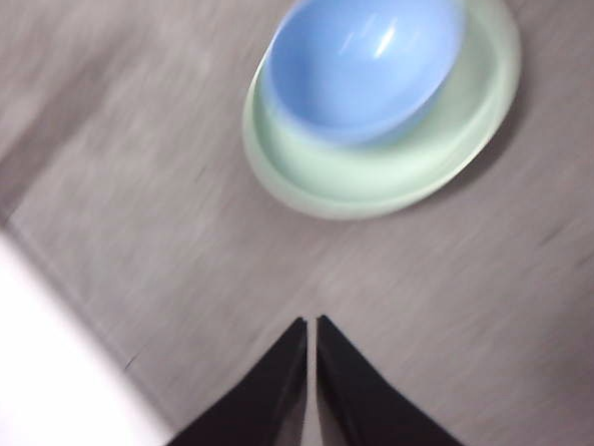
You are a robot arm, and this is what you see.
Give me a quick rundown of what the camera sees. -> A shiny blue bowl sits on a pale green dish near the top of the view, on a mottled grey-brown surface. Two dark gripper fingers reach in from the bottom, and something bright white fills the lower left corner. The image is a bit blurry.
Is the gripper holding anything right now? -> No, there's nothing between the fingers.
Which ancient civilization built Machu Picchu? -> The Inca
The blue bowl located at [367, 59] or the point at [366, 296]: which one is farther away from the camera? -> the blue bowl located at [367, 59]
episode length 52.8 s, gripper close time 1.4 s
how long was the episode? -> 52.8 s
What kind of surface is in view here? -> A mottled grey-brown surface
